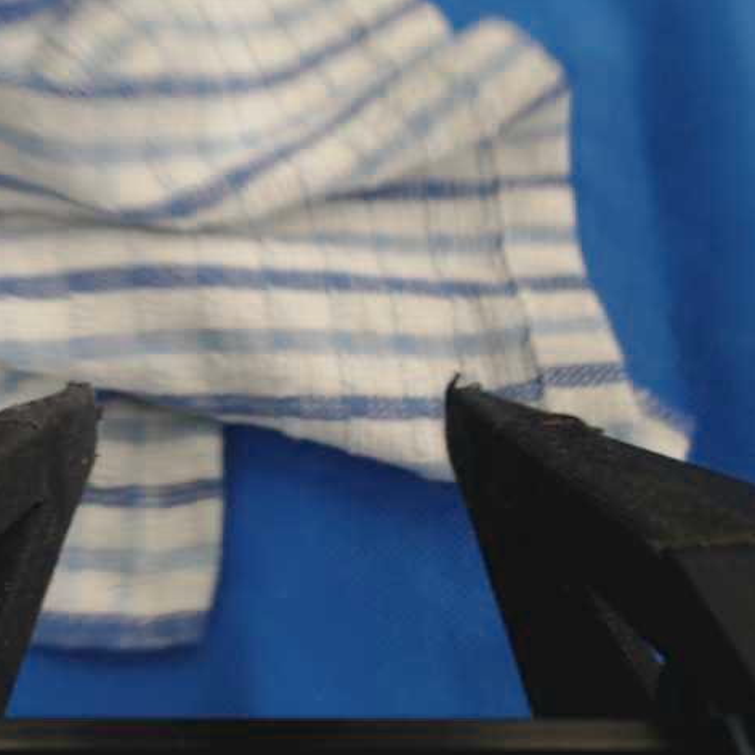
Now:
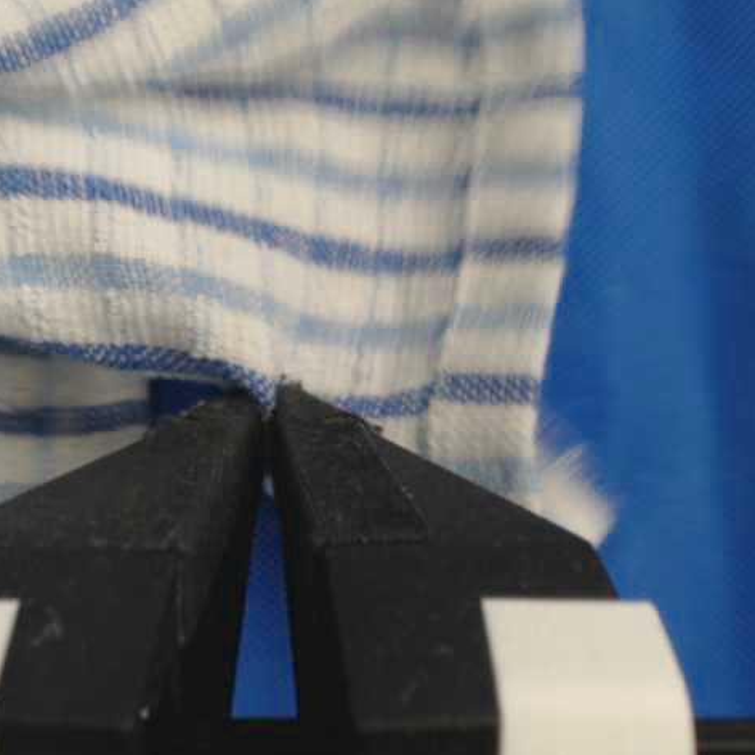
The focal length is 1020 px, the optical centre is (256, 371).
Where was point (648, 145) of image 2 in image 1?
[618, 273]
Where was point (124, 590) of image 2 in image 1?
on the gripper
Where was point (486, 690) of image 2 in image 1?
on the gripper
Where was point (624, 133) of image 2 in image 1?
[598, 264]
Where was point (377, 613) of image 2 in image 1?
on the gripper
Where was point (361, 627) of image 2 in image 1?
on the gripper
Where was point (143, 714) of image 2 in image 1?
on the gripper
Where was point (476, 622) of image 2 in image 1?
on the gripper
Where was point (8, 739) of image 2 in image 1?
on the gripper
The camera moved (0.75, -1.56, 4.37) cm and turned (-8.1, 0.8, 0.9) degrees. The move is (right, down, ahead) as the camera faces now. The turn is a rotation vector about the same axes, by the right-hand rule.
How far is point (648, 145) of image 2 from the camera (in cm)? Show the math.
In image 1: (618, 273)
Lens distortion: small
Corrected for the turn = (618, 273) rotated by (8.1, -0.8, -0.9) degrees = (608, 120)
Parallax in x = 608 − 648 = -40 px
Pixels from centre = 608 − 256 = 352 px
Depth = (focal length × move right − pixels from centre × move ahead) / parallax = (1020 × 0.75 − 352 × 4.37) / (-40) = (765 − 1538.24) / (-40) = -773.24 / (-40) = 19.3 cm
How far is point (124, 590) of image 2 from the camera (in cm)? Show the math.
In image 1: it moves with the camera, so can't triangulate
Estimated depth ≈ 8.4 cm
